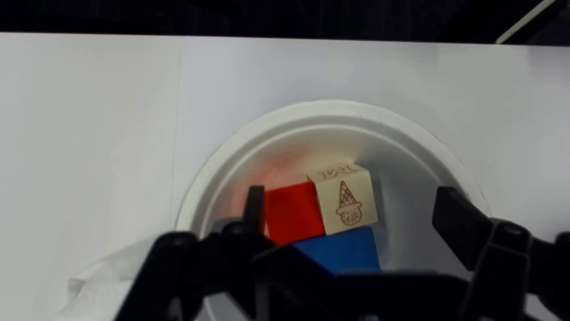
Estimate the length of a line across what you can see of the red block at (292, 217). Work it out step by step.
Real span ≈ 3.1 cm
Opposite edges: (286, 187), (298, 240)
Span in the image = √((298 − 286)² + (240 − 187)²) = 54 px
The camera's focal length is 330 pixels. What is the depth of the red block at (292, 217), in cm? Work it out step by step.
Depth = focal length × real span / span in the image = 330 × 3.1 / 54 = 18.9 cm
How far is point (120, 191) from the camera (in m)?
0.226
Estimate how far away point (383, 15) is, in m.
1.015
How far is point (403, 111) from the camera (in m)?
0.222
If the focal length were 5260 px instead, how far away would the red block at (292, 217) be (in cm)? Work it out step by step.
Depth = focal length × real span / span in the image = 5260 × 3.1 / 54 = 302.0 cm
